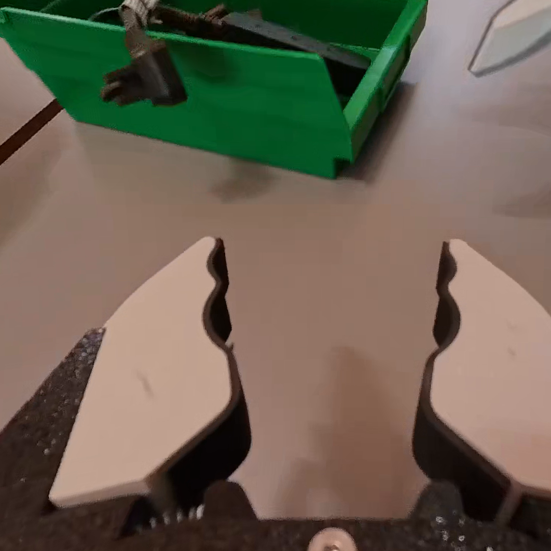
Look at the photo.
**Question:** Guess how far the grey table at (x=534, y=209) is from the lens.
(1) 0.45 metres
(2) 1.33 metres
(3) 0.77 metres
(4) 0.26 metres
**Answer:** 4

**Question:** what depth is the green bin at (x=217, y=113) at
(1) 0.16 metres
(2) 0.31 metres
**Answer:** 2

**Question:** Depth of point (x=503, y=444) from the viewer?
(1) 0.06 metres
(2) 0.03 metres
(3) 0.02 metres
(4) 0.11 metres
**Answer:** 1

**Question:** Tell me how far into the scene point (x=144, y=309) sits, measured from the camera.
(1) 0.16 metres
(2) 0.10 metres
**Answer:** 2

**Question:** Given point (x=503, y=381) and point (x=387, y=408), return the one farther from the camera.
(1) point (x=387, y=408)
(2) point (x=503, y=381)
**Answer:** 1

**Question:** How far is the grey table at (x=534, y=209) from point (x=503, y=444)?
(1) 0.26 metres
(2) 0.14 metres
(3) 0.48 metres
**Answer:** 1

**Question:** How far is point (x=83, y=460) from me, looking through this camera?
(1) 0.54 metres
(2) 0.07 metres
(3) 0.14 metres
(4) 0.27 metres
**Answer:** 2

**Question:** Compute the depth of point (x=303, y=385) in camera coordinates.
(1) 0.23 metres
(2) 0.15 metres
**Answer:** 1

